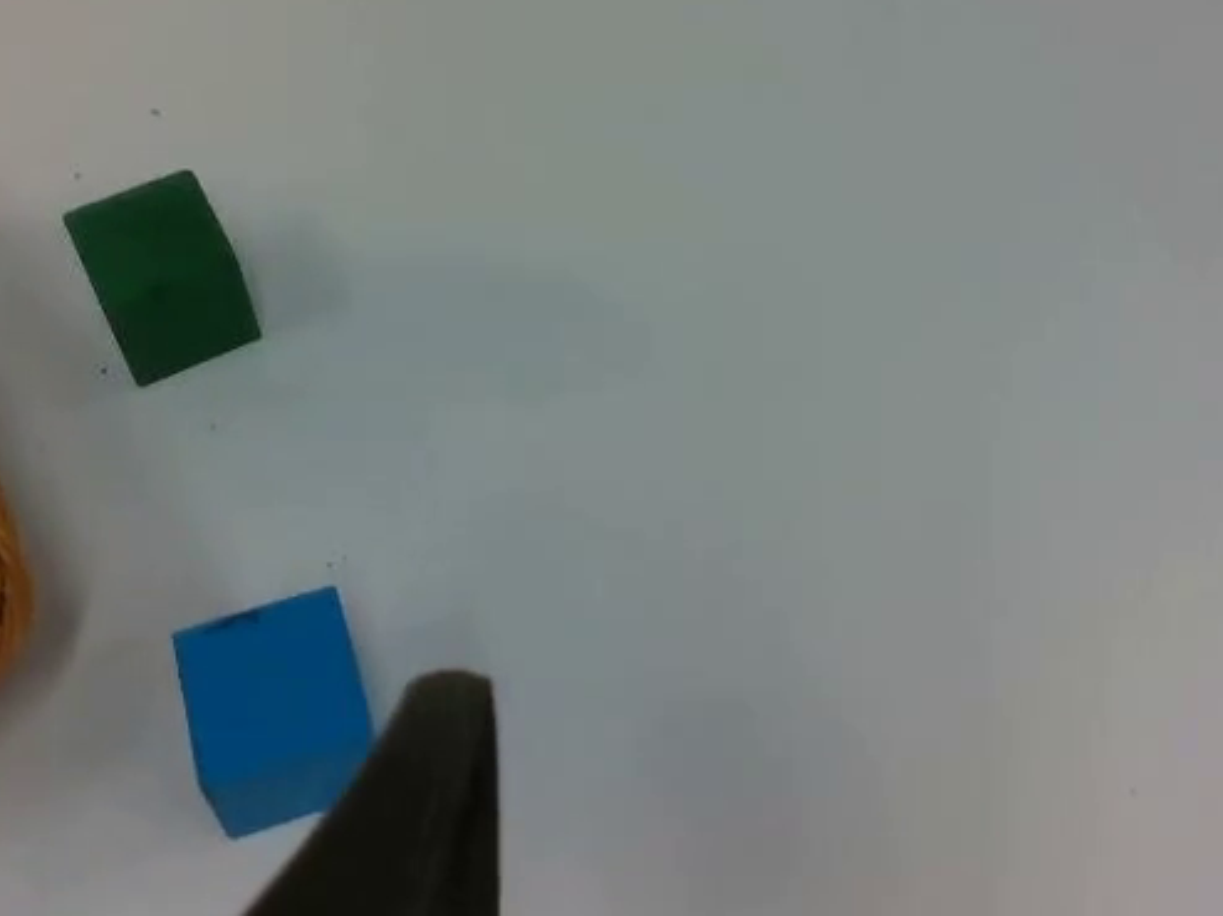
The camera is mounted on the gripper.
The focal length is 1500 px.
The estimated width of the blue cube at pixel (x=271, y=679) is 4.9 centimetres.
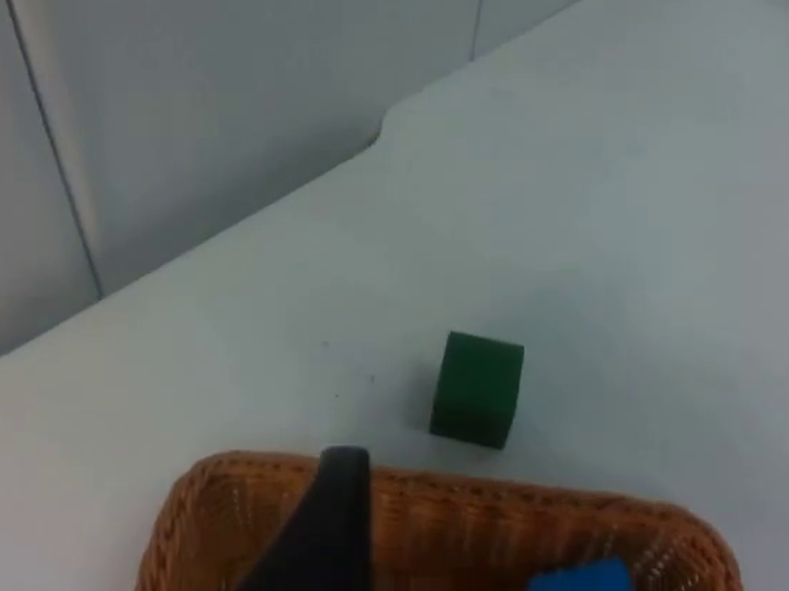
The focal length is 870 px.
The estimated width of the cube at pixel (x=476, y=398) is 4.8 centimetres.
